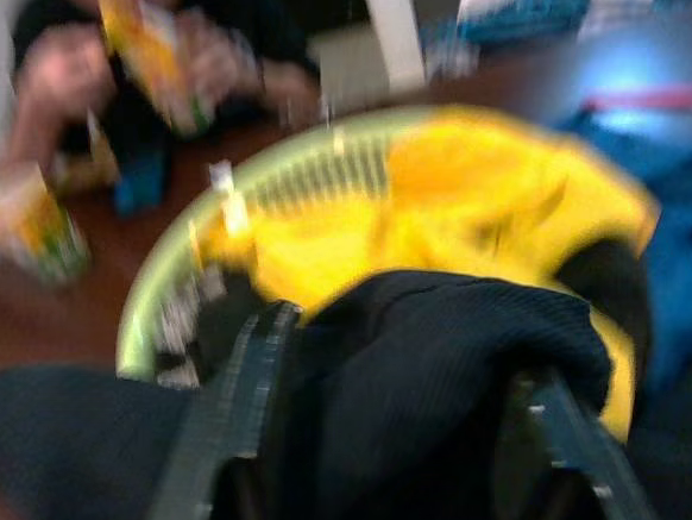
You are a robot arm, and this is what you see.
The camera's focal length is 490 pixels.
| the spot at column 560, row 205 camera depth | 0.27 meters |
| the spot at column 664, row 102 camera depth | 0.43 meters |
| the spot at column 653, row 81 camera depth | 0.45 meters |
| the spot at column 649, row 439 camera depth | 0.13 meters |
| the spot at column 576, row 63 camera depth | 0.51 meters |
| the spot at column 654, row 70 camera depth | 0.46 meters |
